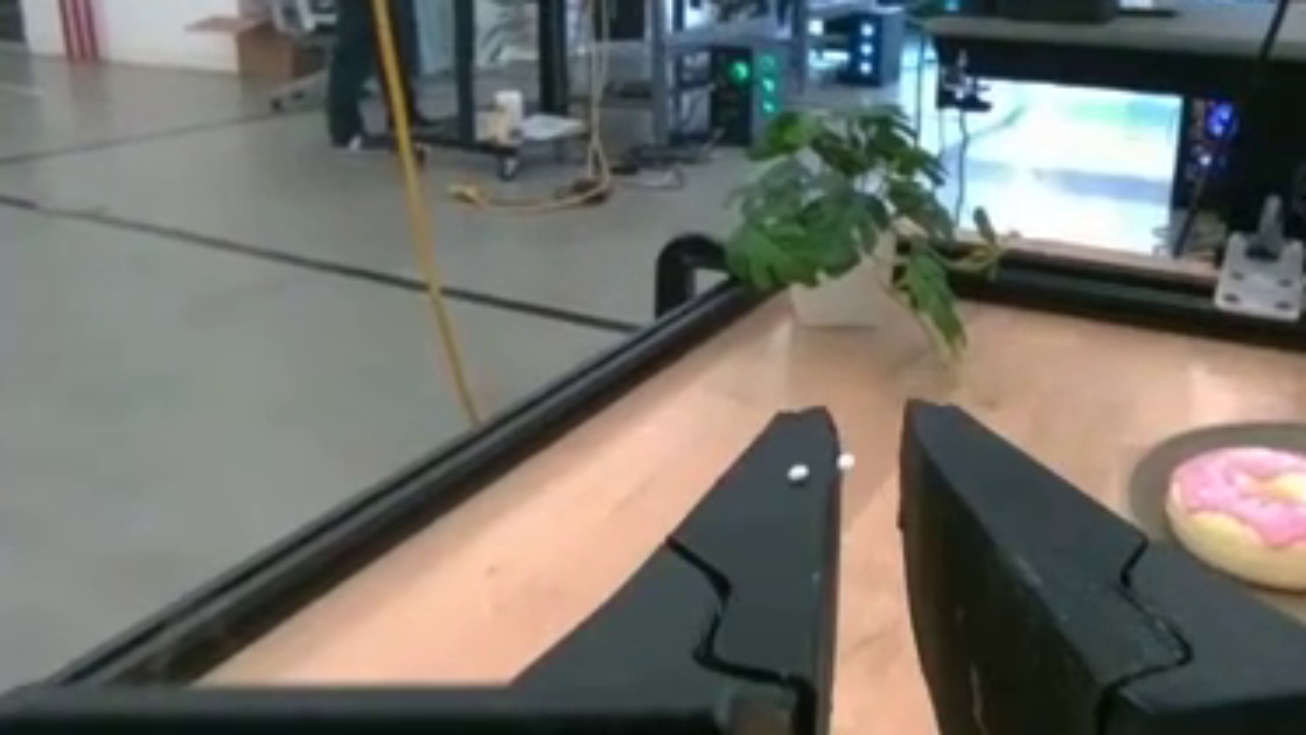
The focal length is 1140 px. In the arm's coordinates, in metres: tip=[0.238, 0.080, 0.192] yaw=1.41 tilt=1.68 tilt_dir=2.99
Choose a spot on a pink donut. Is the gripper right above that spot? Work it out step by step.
Pink donut: at (1272, 512)
Where the gripper would land: below the picture
Offset right in the picture ≈ 0.194 m
Offset up in the picture ≈ 0.299 m
Picture right, in the arm's axes = (cos(yaw), sin(yaw)) = (cos(1.41), sin(1.41)) = (0.160, 0.987)
Picture up, in the arm's axes = (-sin(yaw), cos(yaw)) = (-0.987, 0.160)
Move = offset right · picture right + offset up · picture up = 0.194 · (0.160, 0.987) + 0.299 · (-0.987, 0.160) = (-0.264, 0.239) m
New position = tip + move = (0.238, 0.080) + (-0.264, 0.239) = (-0.026, 0.319) m
Length of the move = √((-0.264)² + 0.239²) = 0.356 m
Lined up (within 0.02 m)? 0.356 ≥ 0.02, so no
